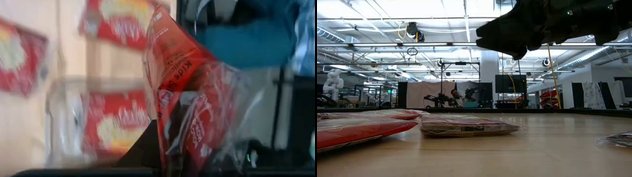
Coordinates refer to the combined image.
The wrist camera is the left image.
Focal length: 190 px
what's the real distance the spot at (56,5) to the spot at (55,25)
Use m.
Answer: Roughly 0.033 m in a straight line.
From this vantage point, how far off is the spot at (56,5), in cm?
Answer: Close to 31.7 cm.
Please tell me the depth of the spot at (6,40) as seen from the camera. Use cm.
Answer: The camera is 28.1 cm from the spot at (6,40).
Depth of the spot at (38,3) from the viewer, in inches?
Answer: The camera is 12.0 in from the spot at (38,3).
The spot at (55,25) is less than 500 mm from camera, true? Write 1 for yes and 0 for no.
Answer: 1
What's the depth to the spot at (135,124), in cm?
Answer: It's 35.5 cm away.
